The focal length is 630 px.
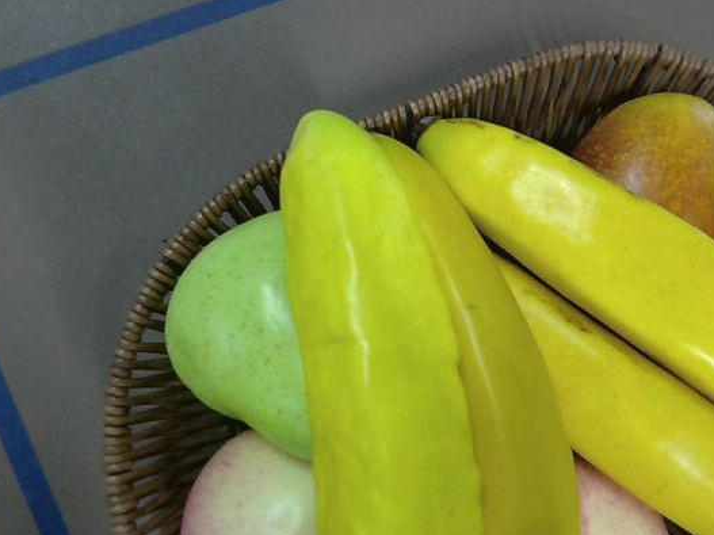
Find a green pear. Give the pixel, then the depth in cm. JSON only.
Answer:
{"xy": [240, 339], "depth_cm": 18.5}

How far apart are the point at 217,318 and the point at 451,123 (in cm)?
10.4

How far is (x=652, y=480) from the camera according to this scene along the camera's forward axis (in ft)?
0.620

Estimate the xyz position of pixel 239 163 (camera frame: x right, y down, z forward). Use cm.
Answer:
(-5.0, -4.4, 26.3)

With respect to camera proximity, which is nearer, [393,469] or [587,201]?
[393,469]

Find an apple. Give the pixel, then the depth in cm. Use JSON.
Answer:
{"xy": [245, 530], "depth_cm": 18.4}

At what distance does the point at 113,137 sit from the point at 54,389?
10.4 centimetres

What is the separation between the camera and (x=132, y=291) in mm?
255

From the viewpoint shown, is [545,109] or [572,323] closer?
[572,323]

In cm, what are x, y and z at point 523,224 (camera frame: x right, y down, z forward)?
(5.3, -1.4, 19.9)

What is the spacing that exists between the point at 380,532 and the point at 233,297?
8.2cm

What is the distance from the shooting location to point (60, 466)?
0.816 ft

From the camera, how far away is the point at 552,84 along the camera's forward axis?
0.251 m

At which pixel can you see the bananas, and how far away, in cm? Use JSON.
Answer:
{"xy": [381, 379], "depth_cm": 14.4}

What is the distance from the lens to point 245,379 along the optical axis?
182mm

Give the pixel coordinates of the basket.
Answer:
(142,393)

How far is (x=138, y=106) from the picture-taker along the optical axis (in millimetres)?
257

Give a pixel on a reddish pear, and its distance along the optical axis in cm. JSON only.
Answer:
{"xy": [657, 149], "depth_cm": 22.8}

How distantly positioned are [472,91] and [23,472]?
229 mm

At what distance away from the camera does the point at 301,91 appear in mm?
267

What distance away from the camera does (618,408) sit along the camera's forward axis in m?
0.190

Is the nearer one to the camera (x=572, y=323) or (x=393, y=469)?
(x=393, y=469)
